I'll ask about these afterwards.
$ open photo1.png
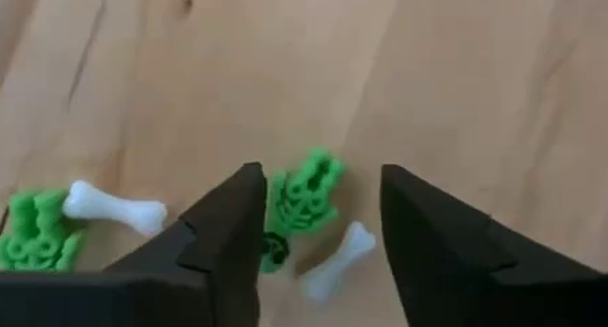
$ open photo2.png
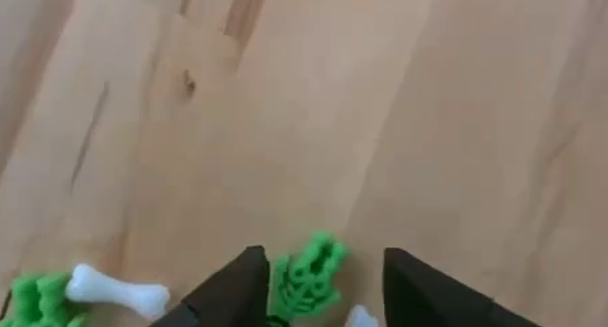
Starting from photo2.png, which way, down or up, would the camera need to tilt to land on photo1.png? Down
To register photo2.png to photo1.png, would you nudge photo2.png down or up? Up
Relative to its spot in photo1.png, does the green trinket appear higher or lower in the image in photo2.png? Lower
